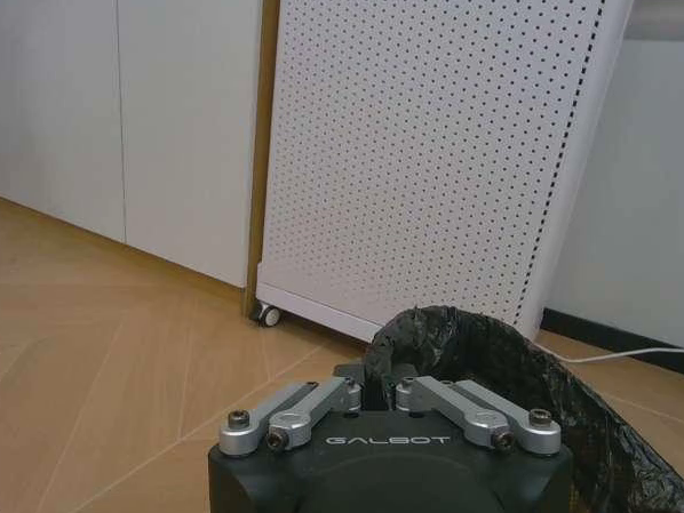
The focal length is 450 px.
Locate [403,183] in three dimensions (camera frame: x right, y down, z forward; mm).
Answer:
(104, -123, 765)

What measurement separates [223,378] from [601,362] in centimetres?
84.6

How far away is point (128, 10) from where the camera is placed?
0.991 meters

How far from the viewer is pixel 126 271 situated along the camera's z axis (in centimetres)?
119.6

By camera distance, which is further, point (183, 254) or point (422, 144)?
point (183, 254)

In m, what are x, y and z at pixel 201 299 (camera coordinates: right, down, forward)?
(-0.335, 0.105, 1.083)

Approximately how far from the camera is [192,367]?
819mm

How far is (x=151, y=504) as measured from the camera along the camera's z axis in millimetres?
534

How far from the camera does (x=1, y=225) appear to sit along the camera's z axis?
4.649 ft

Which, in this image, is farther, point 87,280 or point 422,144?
point 87,280

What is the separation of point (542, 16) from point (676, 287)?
2.421ft

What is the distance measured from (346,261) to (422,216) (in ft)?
0.583

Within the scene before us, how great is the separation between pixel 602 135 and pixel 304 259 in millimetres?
729

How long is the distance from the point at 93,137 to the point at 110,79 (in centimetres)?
16.3

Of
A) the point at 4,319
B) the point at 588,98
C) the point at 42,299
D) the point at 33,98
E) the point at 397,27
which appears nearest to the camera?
the point at 588,98

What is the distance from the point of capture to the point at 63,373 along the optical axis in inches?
29.86

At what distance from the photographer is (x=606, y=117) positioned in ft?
3.276

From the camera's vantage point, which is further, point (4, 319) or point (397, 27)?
point (4, 319)

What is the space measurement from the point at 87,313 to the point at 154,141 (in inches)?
16.13

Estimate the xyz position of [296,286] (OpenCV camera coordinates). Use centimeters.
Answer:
(-9.3, 6.2, 93.1)

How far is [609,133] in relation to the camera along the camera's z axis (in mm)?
1007

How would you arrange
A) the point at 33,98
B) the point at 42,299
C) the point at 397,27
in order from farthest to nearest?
the point at 33,98 > the point at 42,299 > the point at 397,27

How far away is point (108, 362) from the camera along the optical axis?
801mm
